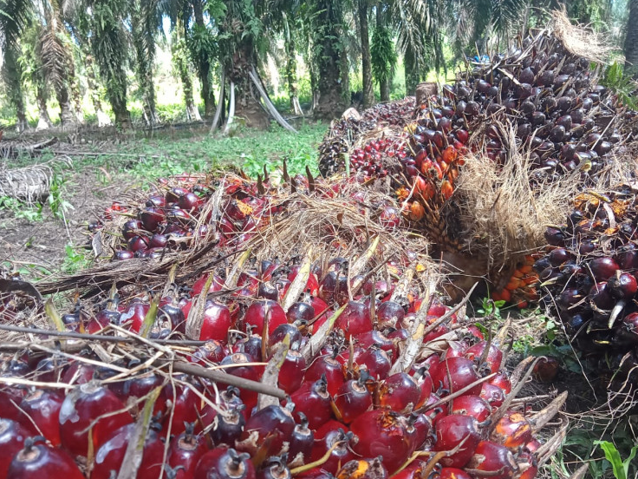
### The cluster of fruitlets seen at (486, 116) or the oil palm fruit bunch seen at (360, 129): which one is farther away from the camera? Answer in a sentence.
Ranking the cluster of fruitlets seen at (486, 116) and the oil palm fruit bunch seen at (360, 129) by depth, the farther comes out as the oil palm fruit bunch.

### What's the straight distance from the cluster of fruitlets seen at (486, 116) over to the oil palm fruit bunch seen at (360, 129), in centimeters? Answer in a sentence.
The vector from the cluster of fruitlets seen at (486, 116) to the oil palm fruit bunch seen at (360, 129) has a length of 80 cm.

